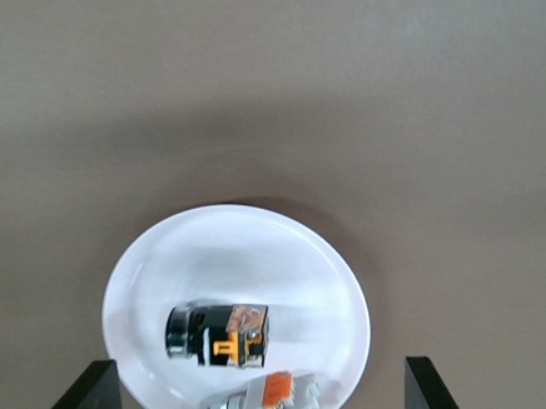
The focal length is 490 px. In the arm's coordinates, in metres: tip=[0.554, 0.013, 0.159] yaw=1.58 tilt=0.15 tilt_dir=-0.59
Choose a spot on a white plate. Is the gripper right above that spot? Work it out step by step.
White plate: at (224, 254)
Spot straight below the gripper: (294, 225)
Gap right in the image ≈ -0.049 m
Gap up in the image ≈ -0.024 m
Image right, in the arm's axes = (cos(yaw), sin(yaw)) = (cos(1.58), sin(1.58)) = (-0.009, 1.000)
Image up, in the arm's axes = (-sin(yaw), cos(yaw)) = (-1.000, -0.009)
Move = gap right · image right + gap up · image up = -0.049 · (-0.009, 1.000) + (-0.024) · (-1.000, -0.009) = (0.024, -0.049) m
Target = tip + move = (0.554, 0.013) + (0.024, -0.049) = (0.578, -0.036) m
Distance to move = √(0.024² + (-0.049)²) = 0.055 m
Lined up (within 0.02 m)? 0.055 ≥ 0.02, so no
